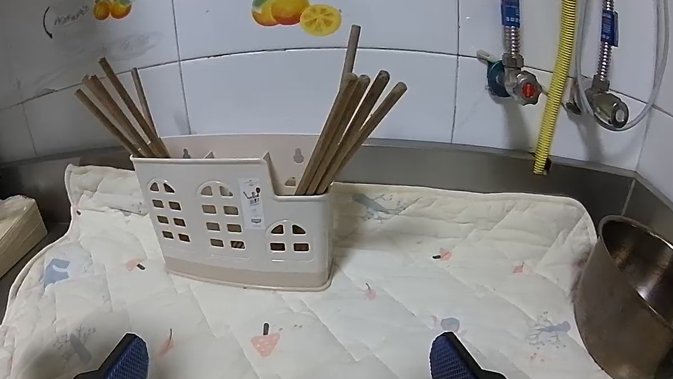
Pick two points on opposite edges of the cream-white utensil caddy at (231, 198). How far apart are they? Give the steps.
Physical span ≈ 15.3 cm
Edge pixels: (231, 135), (231, 284)
Span in pixels = 284 − 135 = 149 px
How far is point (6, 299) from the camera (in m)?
0.369
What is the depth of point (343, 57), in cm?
35.0
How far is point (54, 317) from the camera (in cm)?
32.8
